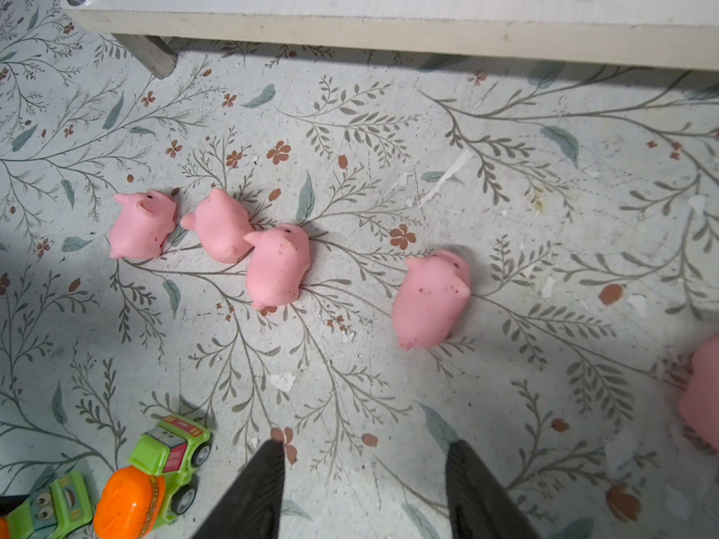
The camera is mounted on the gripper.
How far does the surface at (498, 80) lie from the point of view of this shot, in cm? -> 19.2 centimeters.
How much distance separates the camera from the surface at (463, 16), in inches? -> 5.2 inches.
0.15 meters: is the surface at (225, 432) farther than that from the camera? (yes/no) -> Yes.
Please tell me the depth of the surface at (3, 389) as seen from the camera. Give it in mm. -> 247 millimeters.
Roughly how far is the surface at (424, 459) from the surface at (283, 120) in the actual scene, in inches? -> 8.4 inches.
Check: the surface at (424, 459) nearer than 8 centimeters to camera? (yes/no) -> No.
